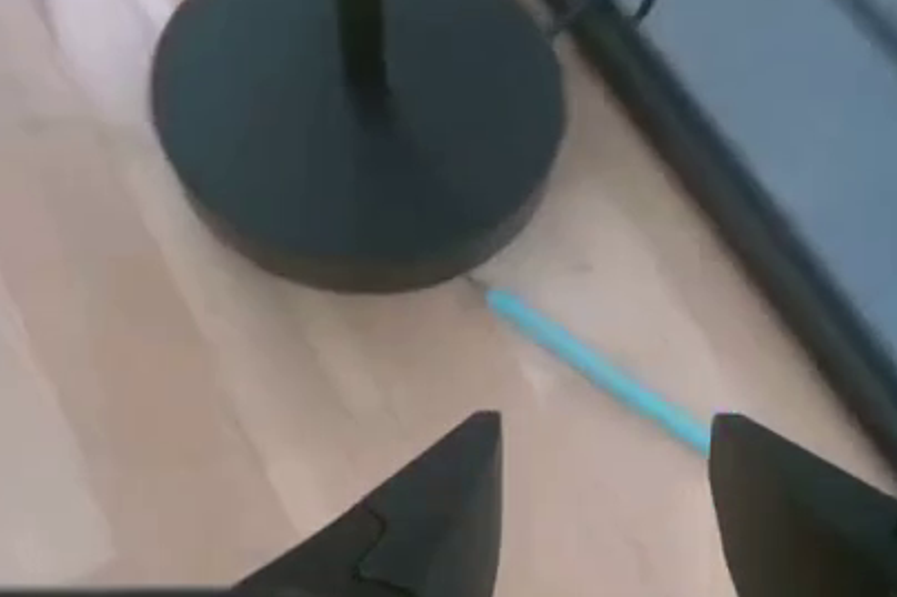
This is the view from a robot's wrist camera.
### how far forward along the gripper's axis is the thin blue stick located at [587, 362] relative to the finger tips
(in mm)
~146 mm

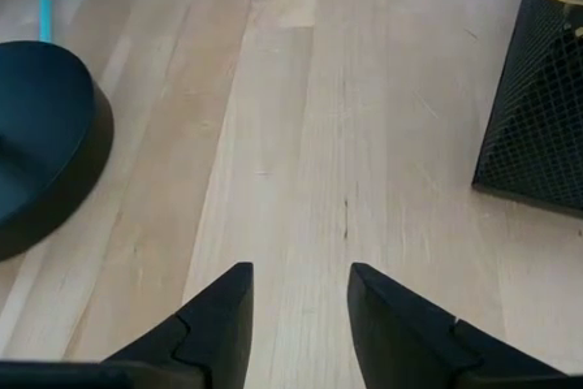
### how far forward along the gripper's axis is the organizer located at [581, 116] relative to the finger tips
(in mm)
~53 mm

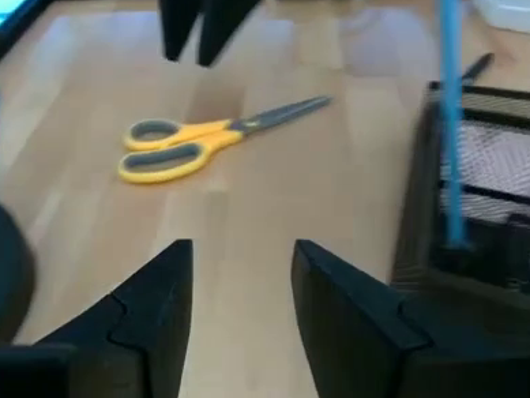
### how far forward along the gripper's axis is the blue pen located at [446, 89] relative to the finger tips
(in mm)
~113 mm

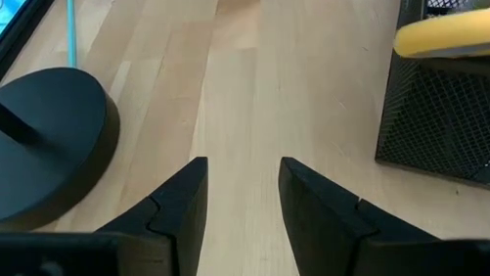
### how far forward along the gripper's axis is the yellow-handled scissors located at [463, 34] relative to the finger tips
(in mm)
~45 mm

